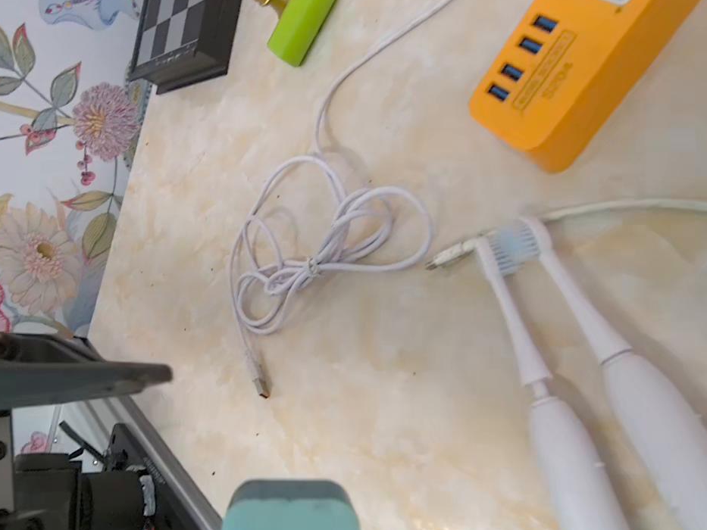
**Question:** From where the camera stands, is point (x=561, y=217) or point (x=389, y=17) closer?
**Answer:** Point (x=561, y=217).

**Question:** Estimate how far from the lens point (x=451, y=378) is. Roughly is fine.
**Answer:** 28 cm.

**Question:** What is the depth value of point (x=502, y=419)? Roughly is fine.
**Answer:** 26 cm.

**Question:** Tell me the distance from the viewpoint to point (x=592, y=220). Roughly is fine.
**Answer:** 25 cm.

